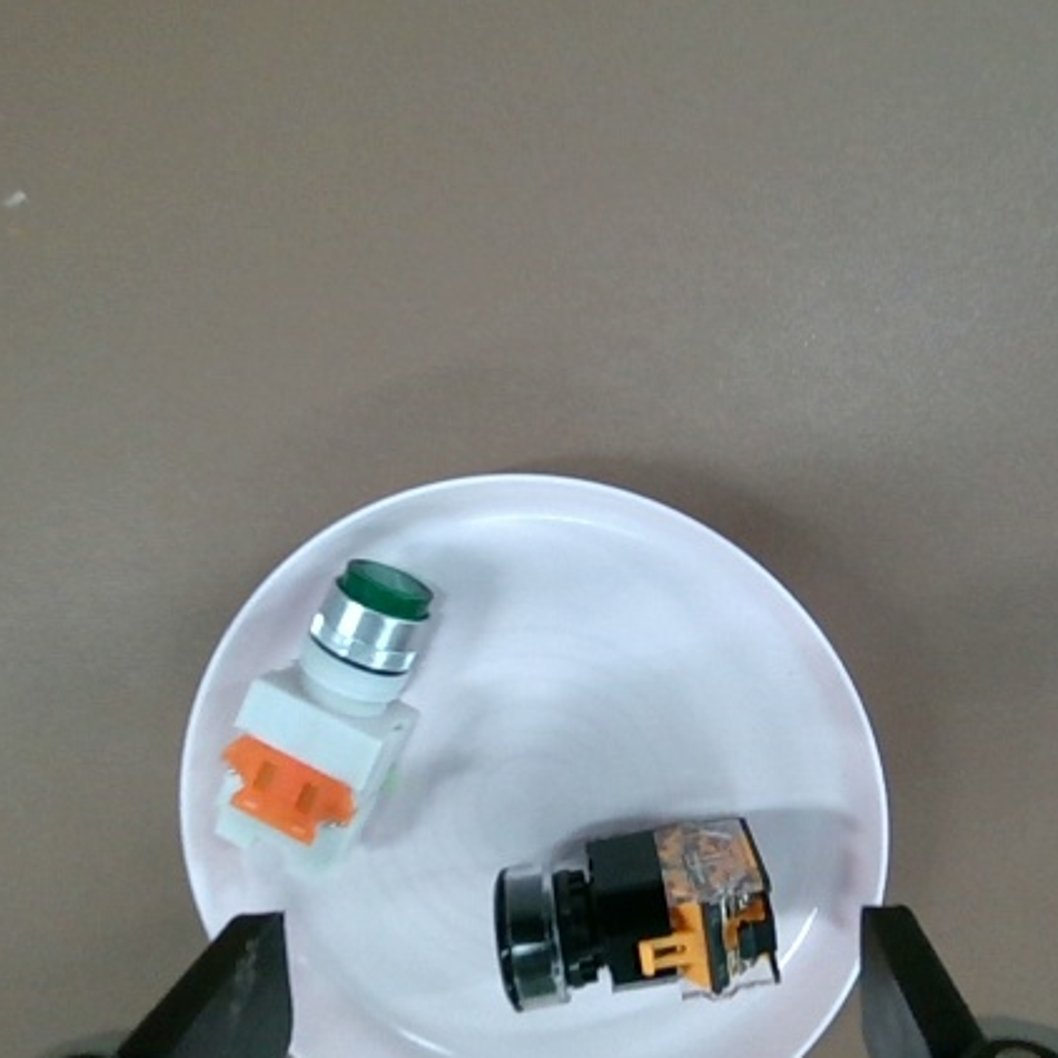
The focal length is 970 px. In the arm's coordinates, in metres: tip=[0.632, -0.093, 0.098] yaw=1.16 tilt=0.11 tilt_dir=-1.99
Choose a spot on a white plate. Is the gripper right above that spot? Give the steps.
White plate: at (618, 675)
Going straight down, the gripper lands at: (633, 752)
Gap right in the picture ≈ -0.004 m
Gap up in the picture ≈ 0.021 m
Picture right, in the arm's axes = (cos(yaw), sin(yaw)) = (cos(1.16), sin(1.16)) = (0.399, 0.917)
Picture up, in the arm's axes = (-sin(yaw), cos(yaw)) = (-0.917, 0.399)
Move = gap right · picture right + gap up · picture up = -0.004 · (0.399, 0.917) + 0.021 · (-0.917, 0.399) = (-0.021, 0.005) m
Target = tip + move = (0.632, -0.093) + (-0.021, 0.005) = (0.611, -0.088) m
Length of the move = √((-0.021)² + 0.005²) = 0.022 m
Lined up (within 0.02 m)? 0.022 ≥ 0.02, so no
